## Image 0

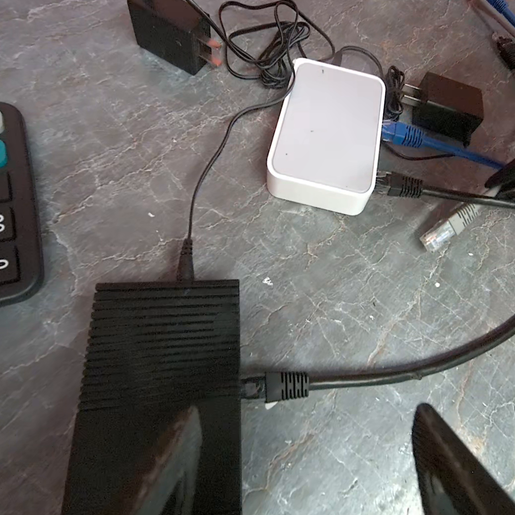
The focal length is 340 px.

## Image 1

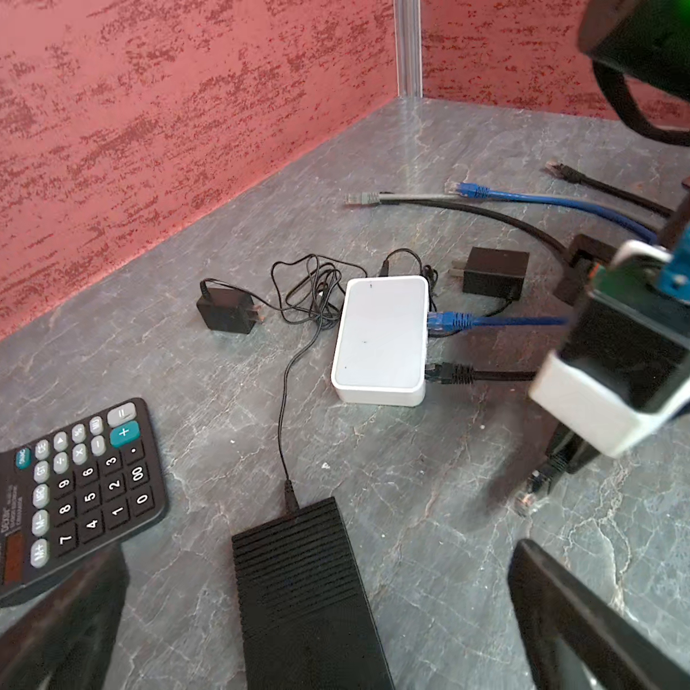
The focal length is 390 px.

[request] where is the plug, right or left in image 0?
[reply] left
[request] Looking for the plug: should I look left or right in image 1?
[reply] left
